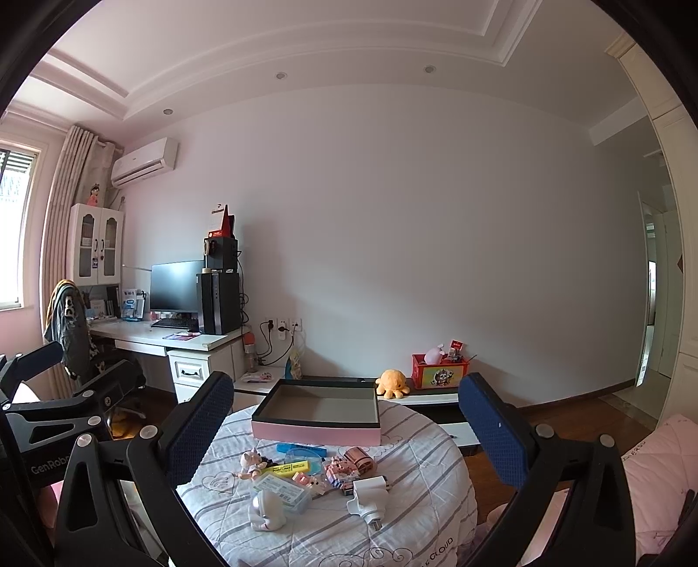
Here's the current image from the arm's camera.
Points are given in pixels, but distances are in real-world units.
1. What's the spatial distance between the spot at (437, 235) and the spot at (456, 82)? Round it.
It comes to 1.3 m.
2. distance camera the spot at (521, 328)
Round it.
The depth is 1.6 m.
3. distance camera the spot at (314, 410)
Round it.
It's about 0.7 m away.
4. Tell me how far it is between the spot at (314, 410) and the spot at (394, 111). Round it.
2.0 m
